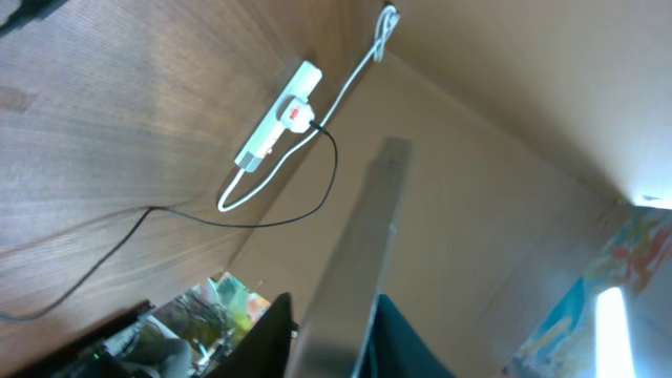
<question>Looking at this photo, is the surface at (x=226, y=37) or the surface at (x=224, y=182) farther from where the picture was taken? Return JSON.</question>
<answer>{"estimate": "surface at (x=224, y=182)"}</answer>
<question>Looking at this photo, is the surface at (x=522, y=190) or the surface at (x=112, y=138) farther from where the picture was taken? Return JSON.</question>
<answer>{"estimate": "surface at (x=522, y=190)"}</answer>
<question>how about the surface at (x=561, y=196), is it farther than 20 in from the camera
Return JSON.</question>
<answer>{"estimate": true}</answer>
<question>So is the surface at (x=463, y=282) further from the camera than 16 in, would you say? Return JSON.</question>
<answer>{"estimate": true}</answer>
